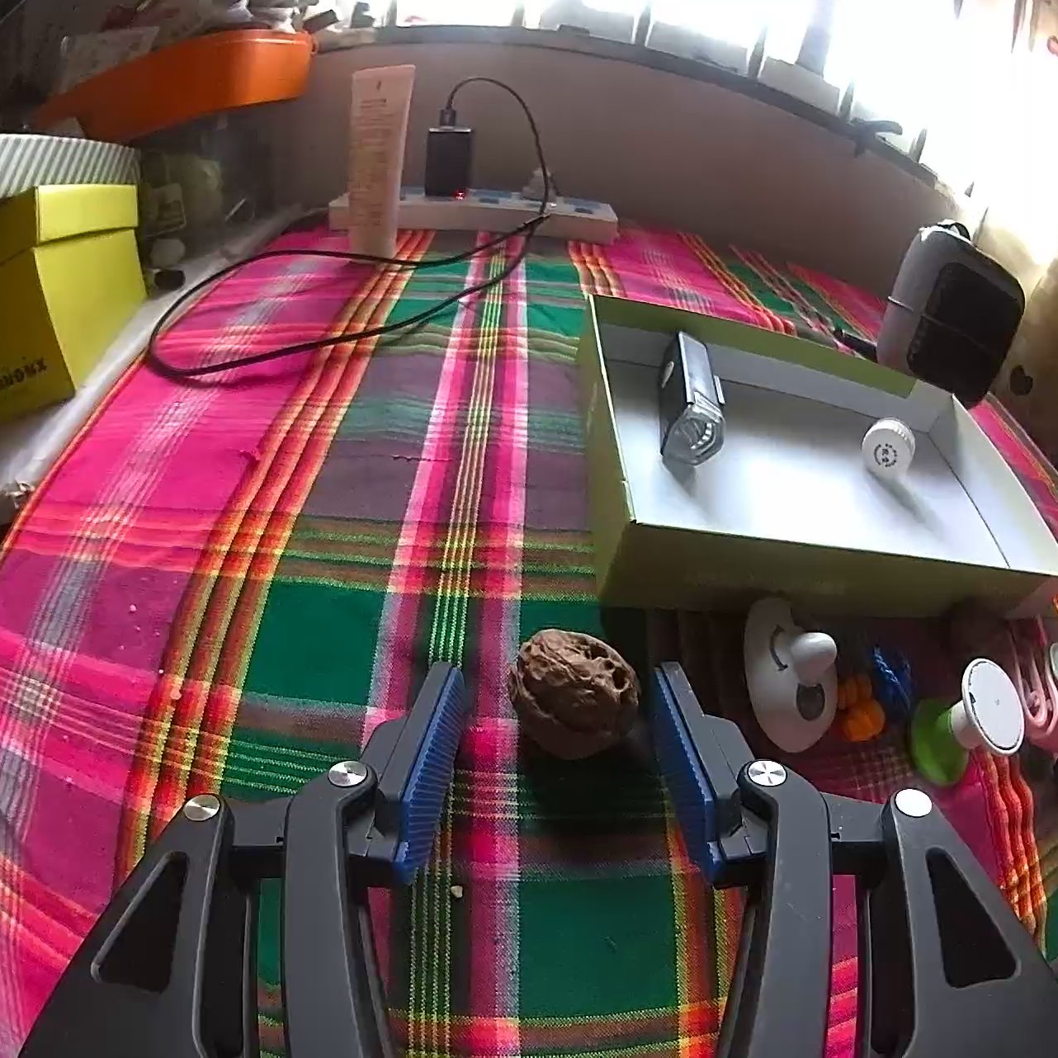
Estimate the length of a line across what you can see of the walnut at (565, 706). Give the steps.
Actual span ≈ 2.9 cm
Opposite edges: (543, 750), (601, 640)
Span in the image = √((601 − 543)² + (750 − 640)²) = 124 px
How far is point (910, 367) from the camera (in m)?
0.29
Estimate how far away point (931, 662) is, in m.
0.15
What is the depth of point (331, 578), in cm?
14.1
